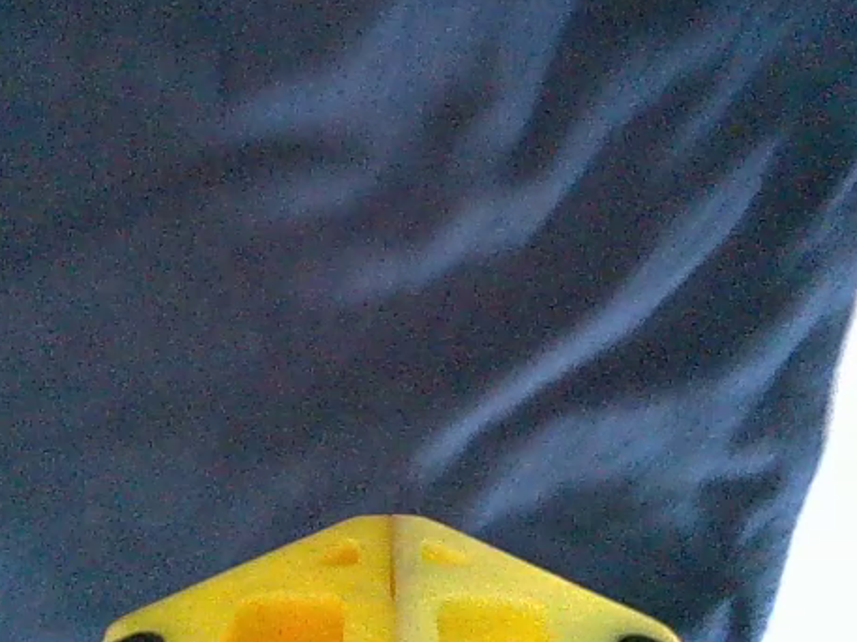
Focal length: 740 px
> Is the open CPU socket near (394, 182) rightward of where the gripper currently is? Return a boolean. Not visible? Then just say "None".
None
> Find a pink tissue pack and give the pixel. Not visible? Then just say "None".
None
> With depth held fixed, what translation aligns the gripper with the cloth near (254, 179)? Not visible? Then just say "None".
3.2 centimeters to the left, then 1.8 centimeters up.
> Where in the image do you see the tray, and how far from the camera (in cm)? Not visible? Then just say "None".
None
